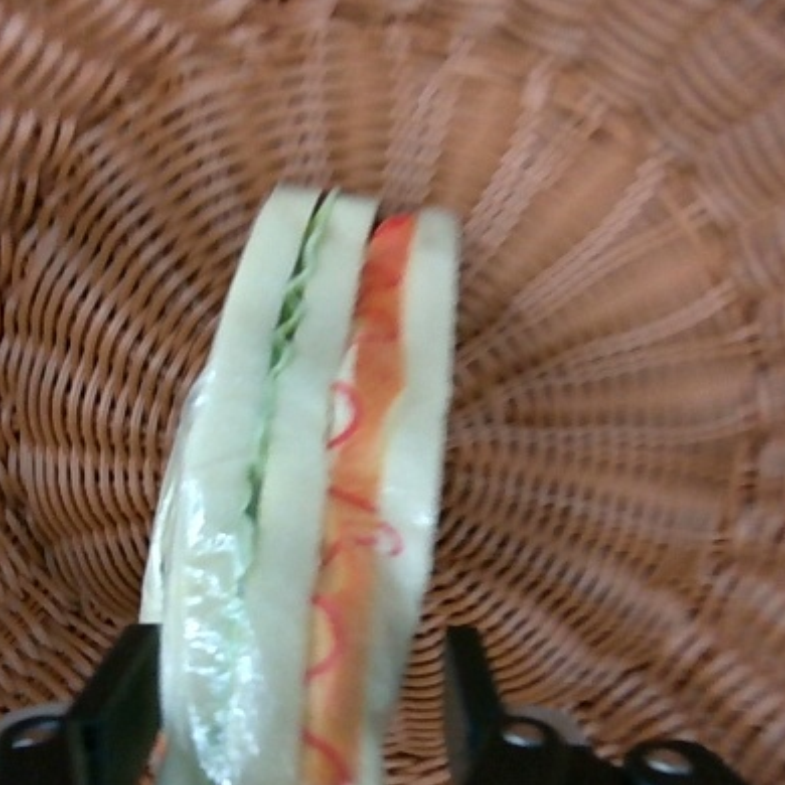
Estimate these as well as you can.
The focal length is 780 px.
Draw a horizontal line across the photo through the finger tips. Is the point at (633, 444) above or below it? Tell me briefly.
The point at (633, 444) appears above the finger tips in the photo.
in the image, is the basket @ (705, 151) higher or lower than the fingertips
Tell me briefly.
The basket @ (705, 151) is higher in the image.
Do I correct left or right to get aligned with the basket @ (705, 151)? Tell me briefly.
The basket is positioned to the gripper's right.
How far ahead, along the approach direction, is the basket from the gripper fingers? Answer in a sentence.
Only counting the approach direction, the basket is forward of the fingertip plane by 4.2 cm.
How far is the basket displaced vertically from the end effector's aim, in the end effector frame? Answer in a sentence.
In tool coordinates, the vertical delta from the gripper's pointing axis to the basket is 10.9 cm up.
